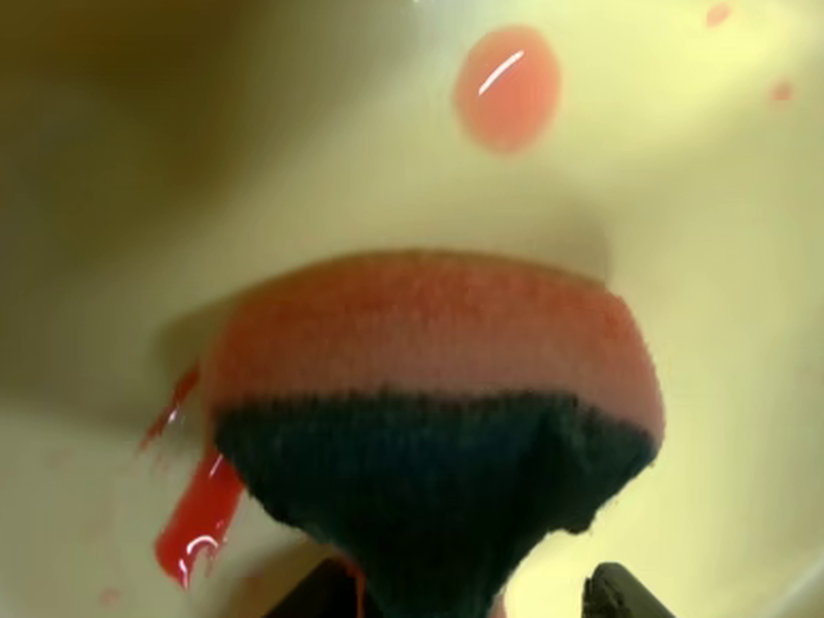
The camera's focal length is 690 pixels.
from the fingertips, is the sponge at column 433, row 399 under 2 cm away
no

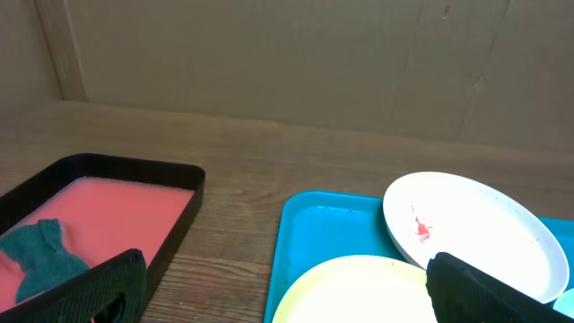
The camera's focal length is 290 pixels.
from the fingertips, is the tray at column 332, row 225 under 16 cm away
no

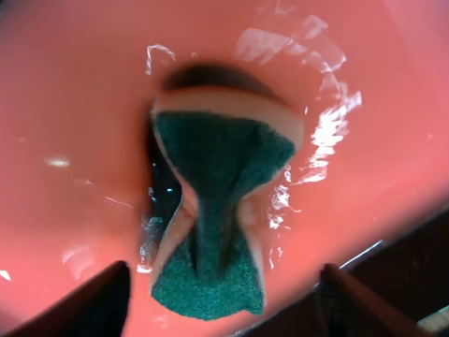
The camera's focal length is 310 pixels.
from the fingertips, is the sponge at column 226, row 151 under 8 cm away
yes

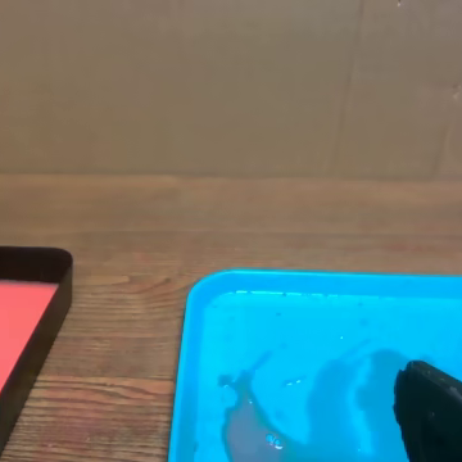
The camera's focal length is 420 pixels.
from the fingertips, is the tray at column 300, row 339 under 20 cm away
no

